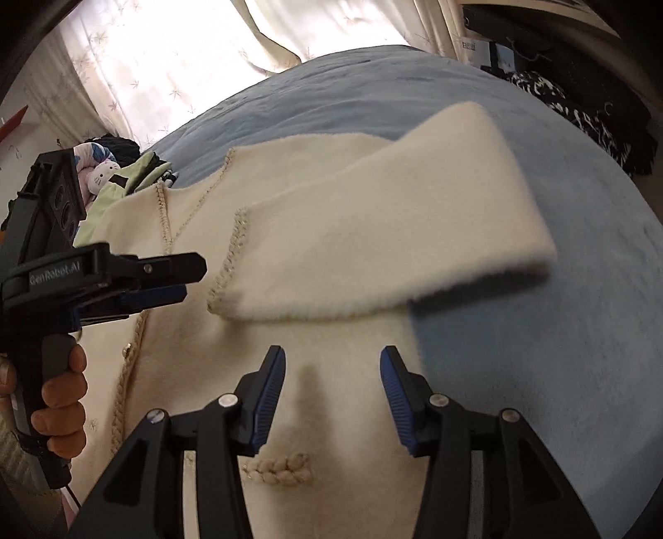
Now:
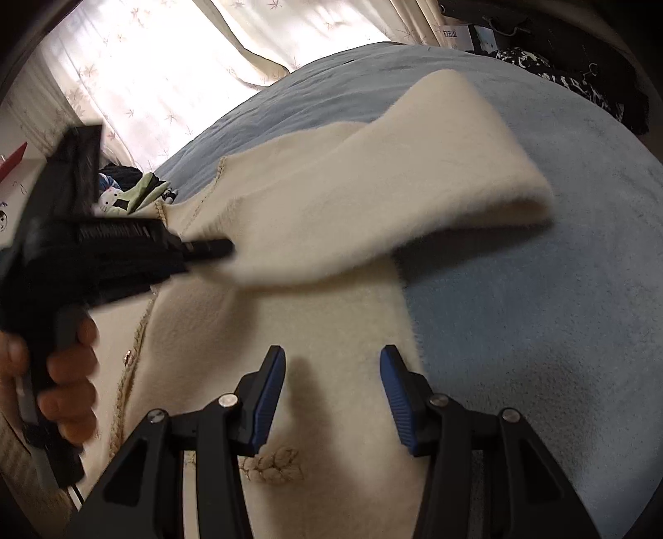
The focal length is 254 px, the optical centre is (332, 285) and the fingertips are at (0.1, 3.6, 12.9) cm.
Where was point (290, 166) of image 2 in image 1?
[305, 171]
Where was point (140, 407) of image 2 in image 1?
[142, 404]
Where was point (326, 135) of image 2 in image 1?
[343, 146]
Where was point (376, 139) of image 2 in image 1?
[397, 168]
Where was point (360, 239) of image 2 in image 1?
[377, 274]
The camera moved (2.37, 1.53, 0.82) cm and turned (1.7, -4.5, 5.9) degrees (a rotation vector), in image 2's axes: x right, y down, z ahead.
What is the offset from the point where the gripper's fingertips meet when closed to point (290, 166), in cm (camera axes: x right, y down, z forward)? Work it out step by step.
Same point in image 1: (305, 171)
Lens distortion: small
With the camera's turn undone = (305, 171) rotated by (-1.7, 4.5, -5.9) degrees = (314, 183)
Disparity in x = 314 − 290 = 24 px
Pixels from centre = 314 − 332 = -18 px
Depth = (focal length × move right − pixels from centre × move ahead) / disparity = (254 × 2.37 − (-18) × 0.82) / 24 = (601.98 − (-14.76)) / 24 = 616.74 / 24 = 25.7 cm
Right of the camera ≈ -4.6 cm
Down from the camera ≈ -13.3 cm
From the fingertips = (right, down, depth) − fingertips = (-4.6, -13.3, 25.7) − (0.1, 3.6, 12.9) = (-4.7, -16.9, 12.8) cm
Is that point where the fingertips would close? no
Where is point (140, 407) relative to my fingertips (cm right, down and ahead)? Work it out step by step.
Same point in image 1: (142, 404)
Lens distortion: too large to triangulate
Estimated depth ≈ 15.4 cm
Right of the camera ≈ -16.7 cm
Down from the camera ≈ 10.5 cm
From the fingertips = (right, down, depth) − fingertips = (-16.7, 10.5, 15.4) − (0.1, 3.6, 12.9) = (-16.8, 6.9, 2.5) cm
Is that point where the fingertips would close? no
